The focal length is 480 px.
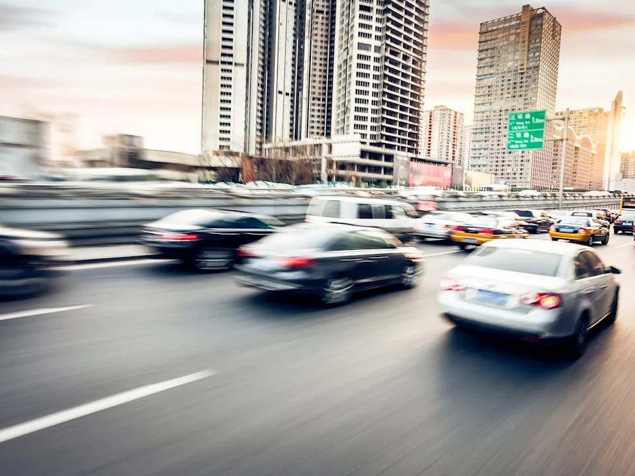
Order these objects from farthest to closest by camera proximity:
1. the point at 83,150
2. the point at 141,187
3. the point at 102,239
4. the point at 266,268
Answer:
1. the point at 83,150
2. the point at 141,187
3. the point at 102,239
4. the point at 266,268

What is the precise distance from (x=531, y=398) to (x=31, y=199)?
13.1 metres

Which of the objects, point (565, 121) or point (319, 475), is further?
point (565, 121)

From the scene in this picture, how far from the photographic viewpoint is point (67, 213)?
1278cm

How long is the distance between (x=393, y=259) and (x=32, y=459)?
7.12 m

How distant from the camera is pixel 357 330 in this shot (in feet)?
22.2

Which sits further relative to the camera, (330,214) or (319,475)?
(330,214)

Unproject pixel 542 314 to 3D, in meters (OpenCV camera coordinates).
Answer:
(2.58, 0.88, 5.68)

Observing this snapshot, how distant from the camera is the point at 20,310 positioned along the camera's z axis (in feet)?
21.8

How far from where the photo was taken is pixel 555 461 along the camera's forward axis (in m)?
3.64

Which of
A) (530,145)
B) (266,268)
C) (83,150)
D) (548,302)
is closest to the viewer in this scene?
(548,302)

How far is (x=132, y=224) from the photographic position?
47.0 feet

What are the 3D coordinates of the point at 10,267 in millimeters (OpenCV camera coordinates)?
(-4744, 455, 7136)

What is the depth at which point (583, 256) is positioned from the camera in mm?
6932

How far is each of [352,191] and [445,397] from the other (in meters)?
32.7

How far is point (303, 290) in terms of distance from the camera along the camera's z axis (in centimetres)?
764

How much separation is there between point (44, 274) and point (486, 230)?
14525mm

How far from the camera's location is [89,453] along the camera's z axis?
3267 millimetres

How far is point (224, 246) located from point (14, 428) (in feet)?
24.9

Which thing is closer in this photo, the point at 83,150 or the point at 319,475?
the point at 319,475

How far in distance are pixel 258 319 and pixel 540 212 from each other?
26306mm

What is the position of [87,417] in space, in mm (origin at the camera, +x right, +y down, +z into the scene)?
(-1850, 1444, 3753)

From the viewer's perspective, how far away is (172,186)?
79.7 feet
